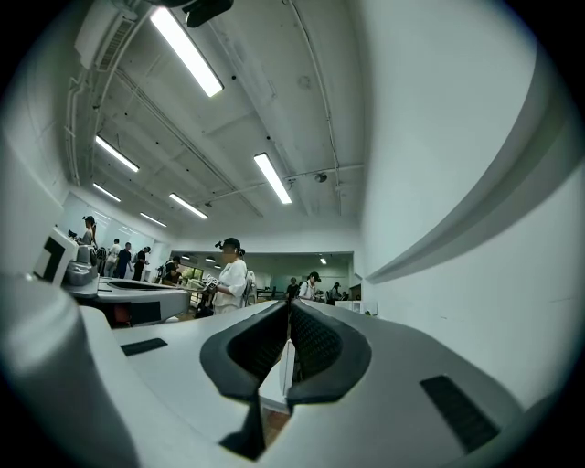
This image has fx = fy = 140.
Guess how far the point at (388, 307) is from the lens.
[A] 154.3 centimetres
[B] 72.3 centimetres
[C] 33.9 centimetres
A
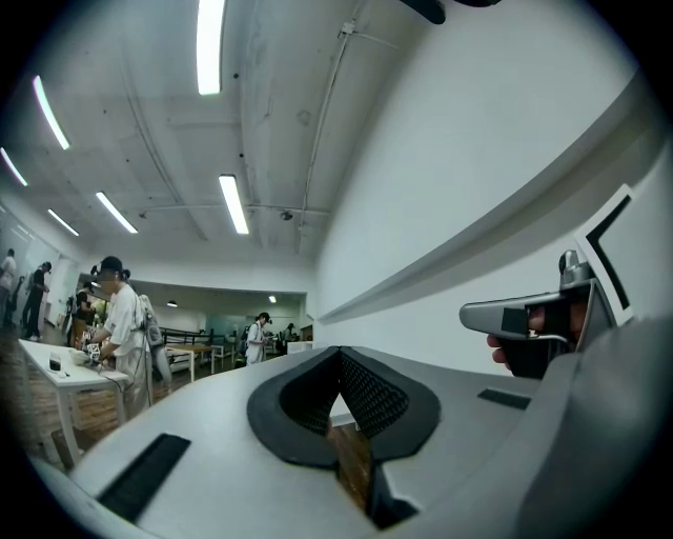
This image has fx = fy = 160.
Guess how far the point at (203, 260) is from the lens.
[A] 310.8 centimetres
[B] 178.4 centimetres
A
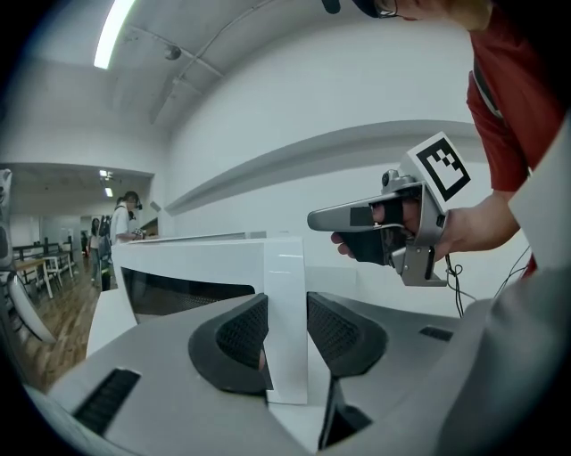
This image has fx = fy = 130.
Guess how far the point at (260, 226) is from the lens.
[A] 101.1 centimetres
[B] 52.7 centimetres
A
